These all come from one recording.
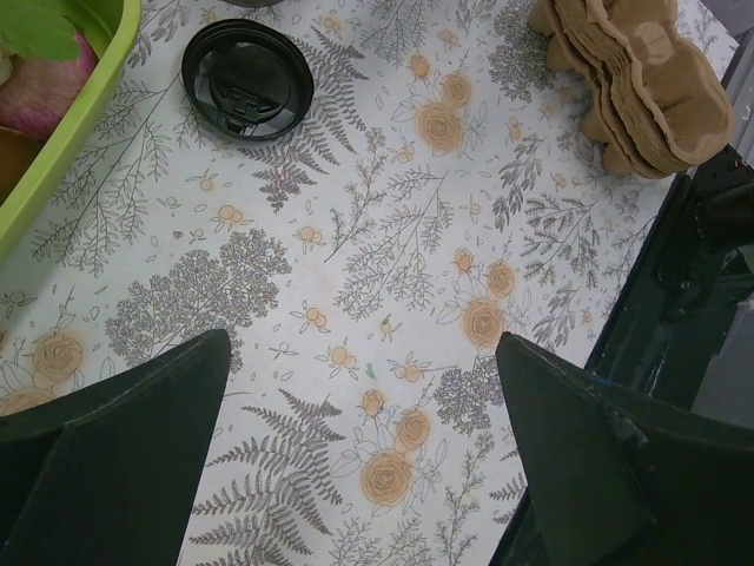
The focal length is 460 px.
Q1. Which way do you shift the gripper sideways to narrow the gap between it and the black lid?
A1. Left.

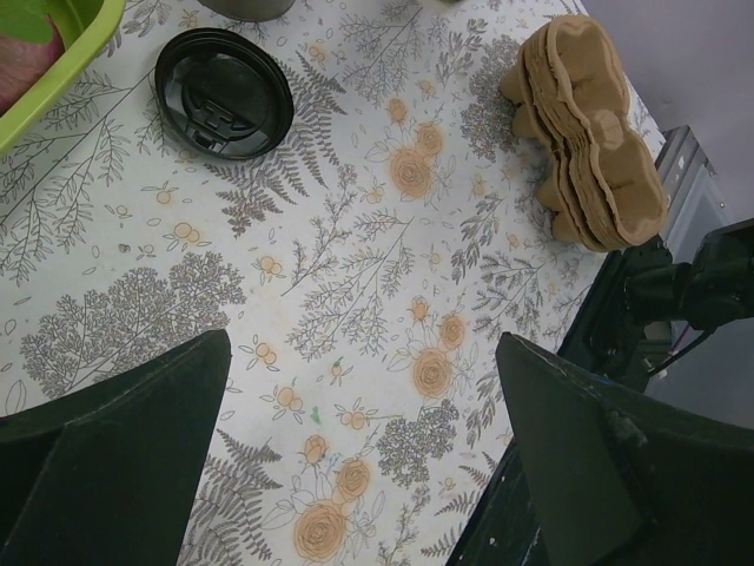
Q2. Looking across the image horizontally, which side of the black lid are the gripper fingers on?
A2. Right.

